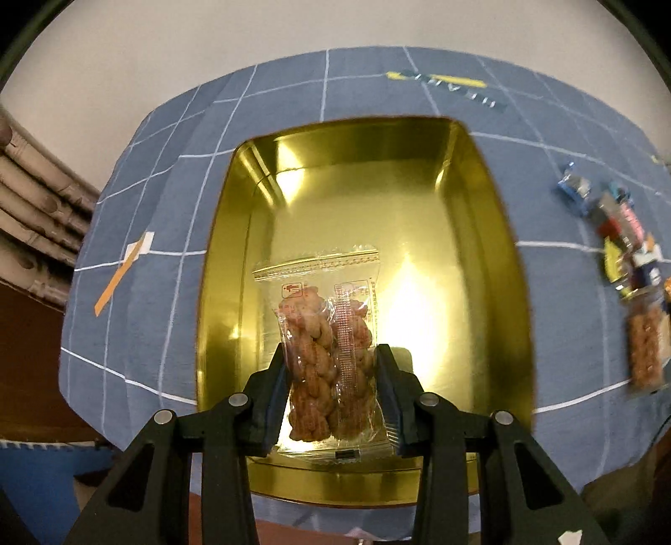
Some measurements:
**How far away does the point at <525, 255> sit from the point where this was shot? Give it in centimeters. Number only.**
15.8

**From where this photo was taken, how far away is the point at <309, 81>? Give it in centimeters. Number only.**
26.7

**How far are the point at <240, 368> and the point at <347, 417> from each other? Give it in centimeters. Number only.**
9.0

**From where this photo was taken, how far away is the point at <347, 417>? Give it in centimeters. Number only.**
10.3

